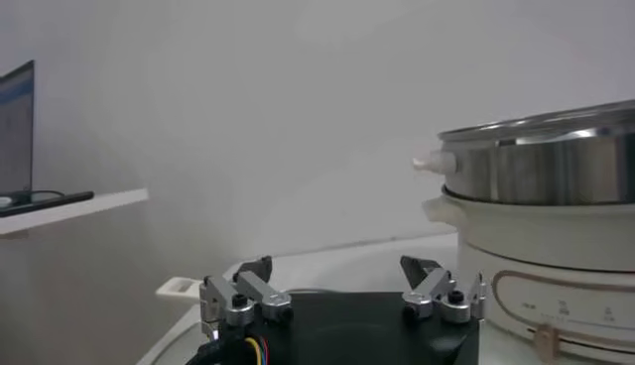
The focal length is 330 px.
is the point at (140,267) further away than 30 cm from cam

Yes.

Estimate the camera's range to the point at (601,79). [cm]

63.1 cm.

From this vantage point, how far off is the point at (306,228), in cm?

74.8 cm.

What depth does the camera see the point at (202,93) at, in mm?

727 mm.

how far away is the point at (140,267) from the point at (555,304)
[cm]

85.4 cm.

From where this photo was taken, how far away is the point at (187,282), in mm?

429 mm.

